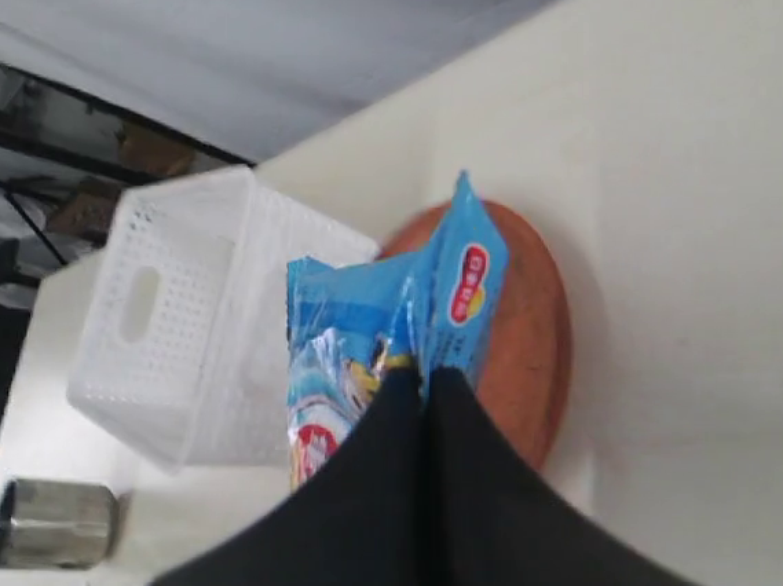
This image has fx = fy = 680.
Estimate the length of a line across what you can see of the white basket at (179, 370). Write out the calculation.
Real size ≈ 14.1 cm
Edges: (148, 457), (265, 187)
Size in pixels = √((265 − 148)² + (457 − 187)²) = 294 px
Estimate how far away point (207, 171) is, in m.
2.550
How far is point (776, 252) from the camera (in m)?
0.218
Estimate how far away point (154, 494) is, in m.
0.532
